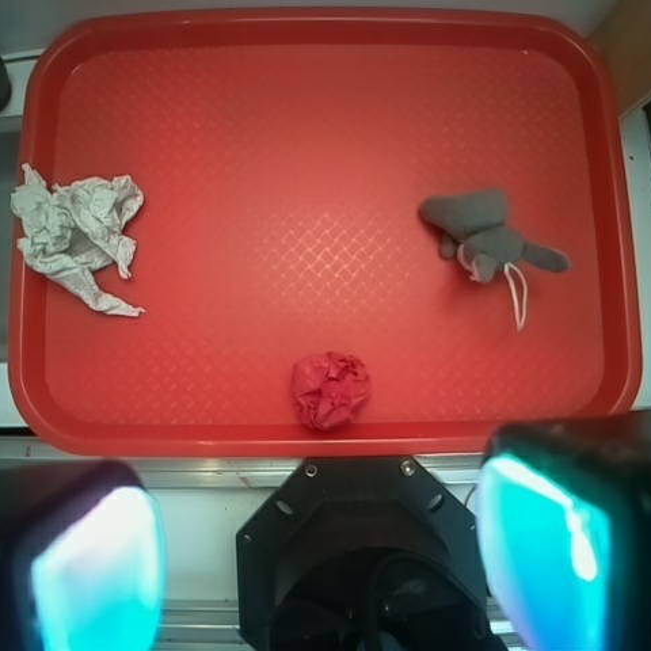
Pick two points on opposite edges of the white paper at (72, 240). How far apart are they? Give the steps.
Physical size ≈ 6.6 cm
Endpoints: (18, 240), (133, 240)
Apparent size = 133 − 18 = 115 px
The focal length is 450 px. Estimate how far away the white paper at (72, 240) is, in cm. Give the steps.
Distance from the camera = focal length × physical size ÷ apparent size = 450 × 6.6 ÷ 115 = 25.8 cm
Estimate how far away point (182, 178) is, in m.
0.296
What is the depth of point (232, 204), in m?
0.295
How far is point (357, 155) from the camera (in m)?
0.299
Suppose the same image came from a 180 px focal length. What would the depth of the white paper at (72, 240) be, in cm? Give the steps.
Distance from the camera = focal length × physical size ÷ apparent size = 180 × 6.6 ÷ 115 = 10.3 cm
